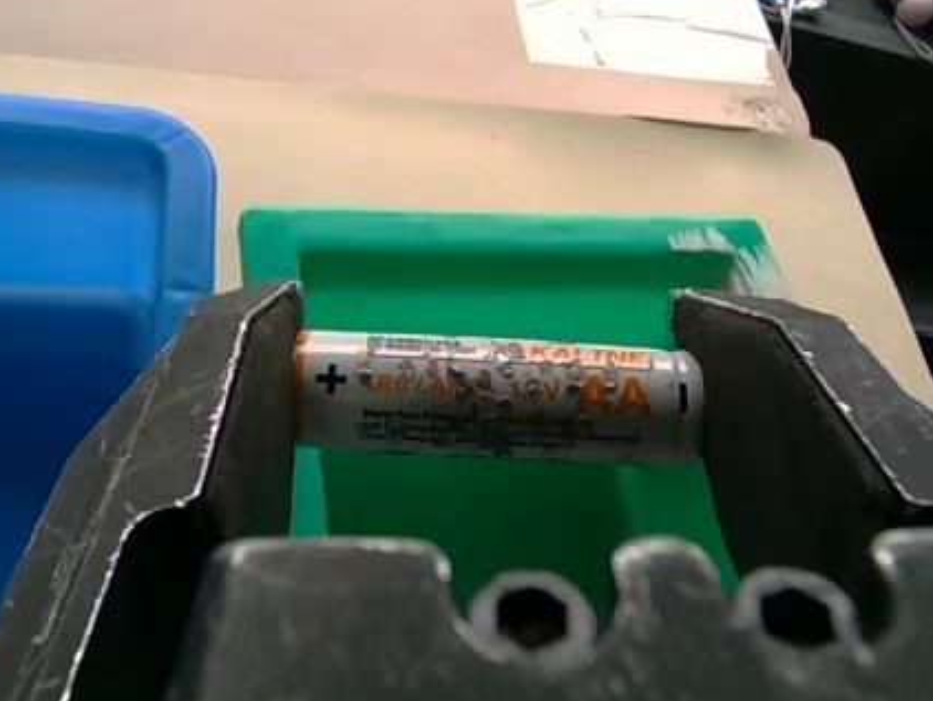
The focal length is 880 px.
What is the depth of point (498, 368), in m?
0.099
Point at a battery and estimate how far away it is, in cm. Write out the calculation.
Position in the image: (496, 396)
Endpoints: (495, 455), (500, 340)
Span in the image = √((500 − 495)² + (455 − 340)²) = 115 px
True span ≈ 1.3 cm
Distance from the camera = focal length × true span ÷ span in the image = 880 × 1.3 ÷ 115 = 9.9 cm
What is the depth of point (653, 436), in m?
0.098
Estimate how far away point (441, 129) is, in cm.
26.7
